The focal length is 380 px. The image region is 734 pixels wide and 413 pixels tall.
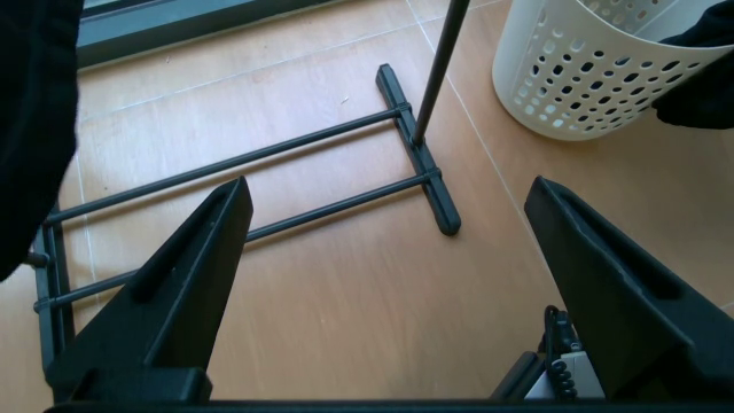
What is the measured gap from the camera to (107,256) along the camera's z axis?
27.68 inches

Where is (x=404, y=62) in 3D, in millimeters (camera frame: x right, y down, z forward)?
(91, -332, 855)

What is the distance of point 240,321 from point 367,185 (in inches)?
13.86

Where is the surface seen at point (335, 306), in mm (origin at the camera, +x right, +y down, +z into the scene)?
(-54, 183, 683)

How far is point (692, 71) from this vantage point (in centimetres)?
56.2

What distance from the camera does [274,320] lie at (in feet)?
2.207

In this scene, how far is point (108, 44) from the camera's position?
2.648 feet

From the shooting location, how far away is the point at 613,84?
0.603m

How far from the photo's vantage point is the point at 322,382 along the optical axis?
636 mm

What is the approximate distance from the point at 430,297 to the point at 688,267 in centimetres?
51.1

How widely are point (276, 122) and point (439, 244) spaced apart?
426mm

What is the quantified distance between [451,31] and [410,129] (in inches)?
12.07

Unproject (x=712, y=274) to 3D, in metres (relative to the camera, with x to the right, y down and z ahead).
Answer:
(0.672, 0.131, 0.712)

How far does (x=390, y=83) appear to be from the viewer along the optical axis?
31.48 inches

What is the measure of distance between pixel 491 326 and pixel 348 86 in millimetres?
575

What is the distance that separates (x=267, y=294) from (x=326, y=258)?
12.6cm

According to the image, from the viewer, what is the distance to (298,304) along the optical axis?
0.683 metres

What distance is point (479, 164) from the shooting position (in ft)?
2.561
